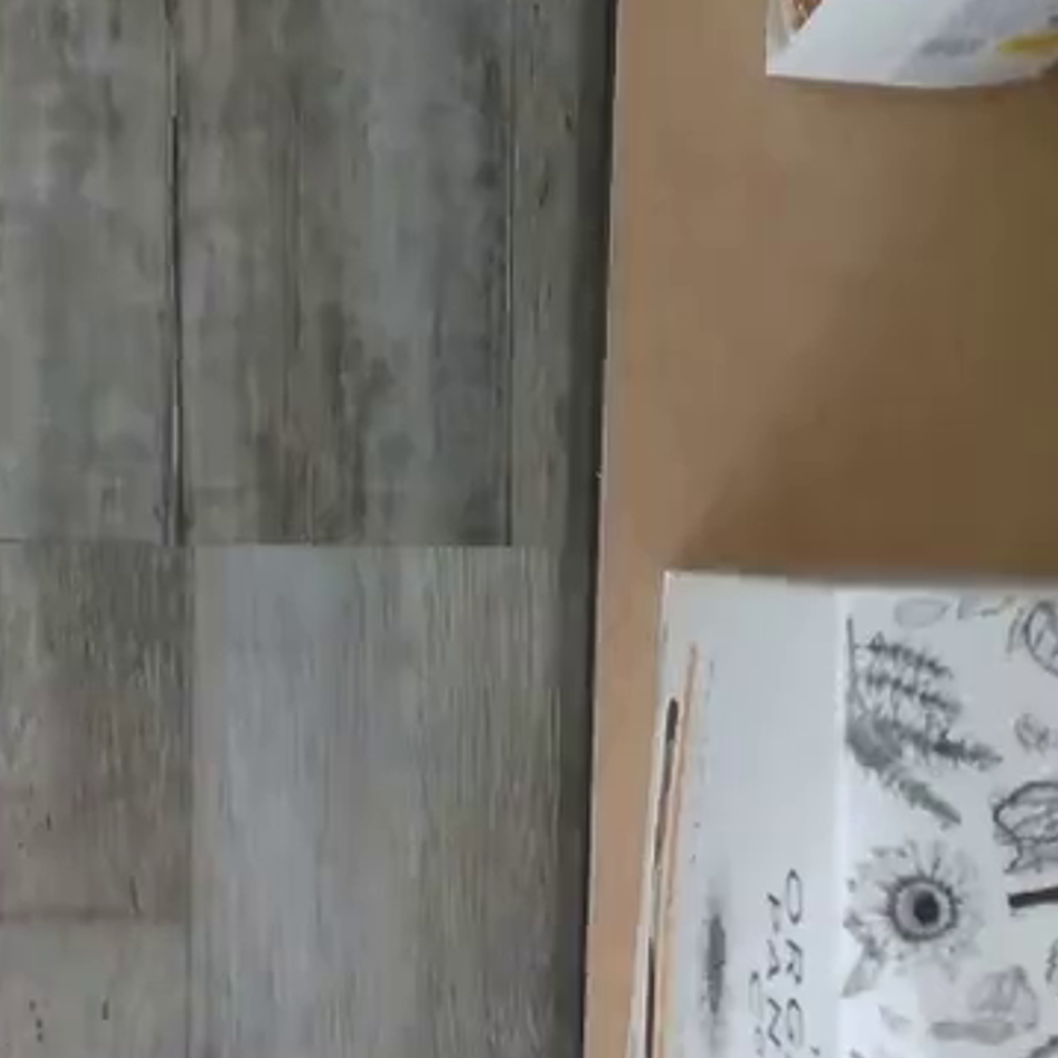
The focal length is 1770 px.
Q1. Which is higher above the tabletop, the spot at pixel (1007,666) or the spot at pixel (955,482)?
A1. The spot at pixel (1007,666).

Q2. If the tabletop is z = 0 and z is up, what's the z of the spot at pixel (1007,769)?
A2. 7.2 in.

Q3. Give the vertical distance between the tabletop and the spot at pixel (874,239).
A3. 0.0 in.

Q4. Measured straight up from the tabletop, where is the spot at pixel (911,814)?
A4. 7.2 in.

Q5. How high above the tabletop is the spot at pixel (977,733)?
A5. 7.2 in.

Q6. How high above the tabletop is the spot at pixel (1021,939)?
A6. 7.3 in.

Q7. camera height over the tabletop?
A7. 15.1 in.

